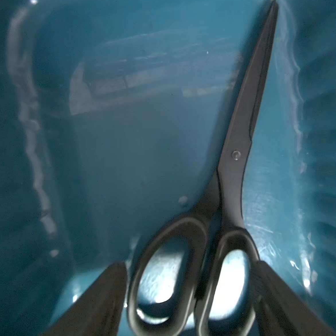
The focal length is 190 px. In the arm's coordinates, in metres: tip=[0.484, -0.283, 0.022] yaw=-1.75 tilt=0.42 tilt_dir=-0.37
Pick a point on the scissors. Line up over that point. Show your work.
Scissors: pixel (232, 170)
Spot straight below the gripper: (192, 256)
Error right in the image ~ 0.022 m
Error up in the image ~ 0.046 m
Image right, in the arm's axes = (cos(yaw), sin(yaw)) = (cos(-1.75), sin(-1.75)) = (-0.178, -0.984)
Image up, in the arm's axes = (-sin(yaw), cos(yaw)) = (0.984, -0.178)
Move = error right * image right + error up * image up = 0.022 * (-0.178, -0.984) + 0.046 * (0.984, -0.178) = (0.041, -0.030) m
Target = tip + move = (0.484, -0.283) + (0.041, -0.030) = (0.525, -0.313) m
Length of the move = sqrt(0.041**2 + (-0.030)**2) = 0.051 m
Lined up before moving (within 0.02 m)? 0.051 >= 0.02, so no
